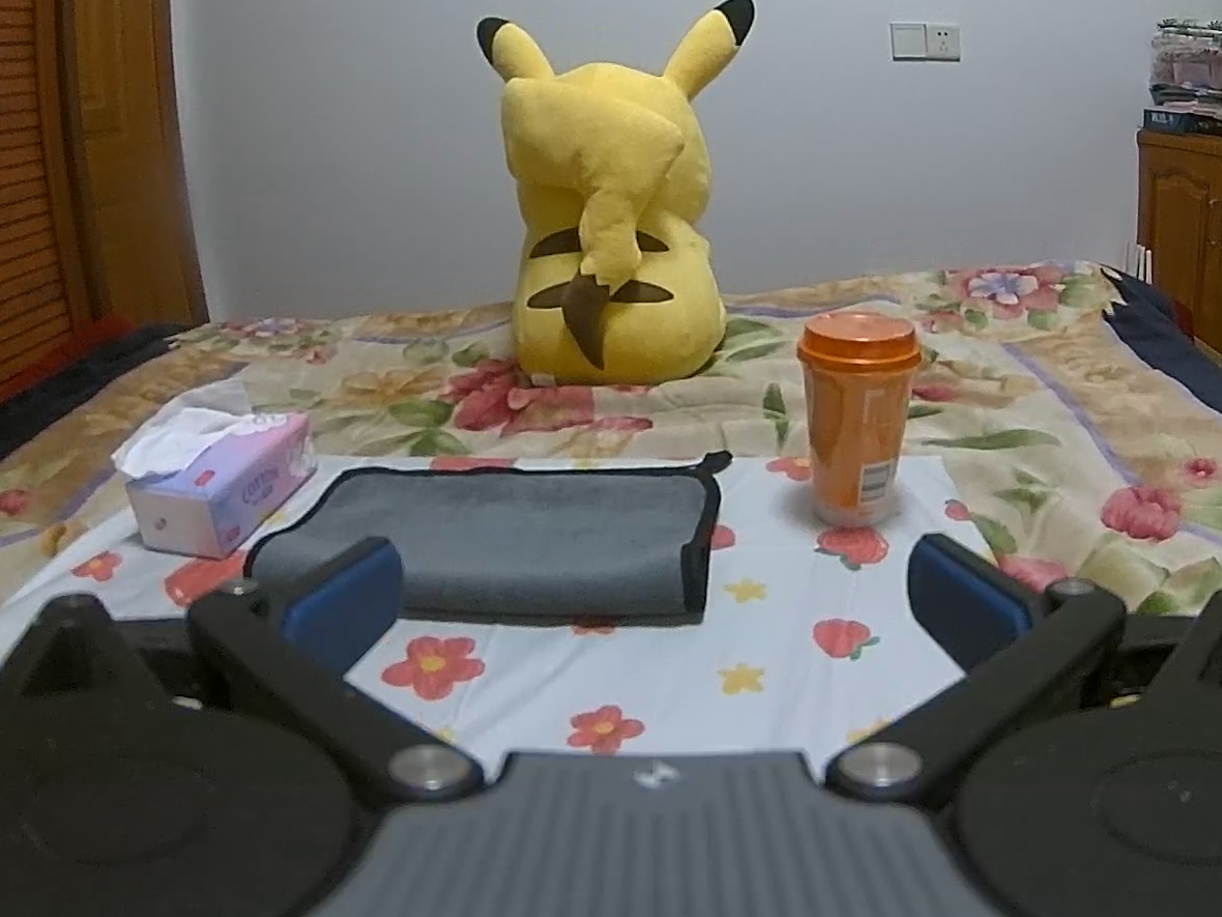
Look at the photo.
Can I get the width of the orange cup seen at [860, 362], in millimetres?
64mm.
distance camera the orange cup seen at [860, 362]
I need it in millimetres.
454mm.
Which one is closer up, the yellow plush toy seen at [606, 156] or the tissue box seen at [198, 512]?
The tissue box.
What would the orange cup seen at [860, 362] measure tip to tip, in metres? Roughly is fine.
0.14m.
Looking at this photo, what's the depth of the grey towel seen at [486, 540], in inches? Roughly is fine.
19in.
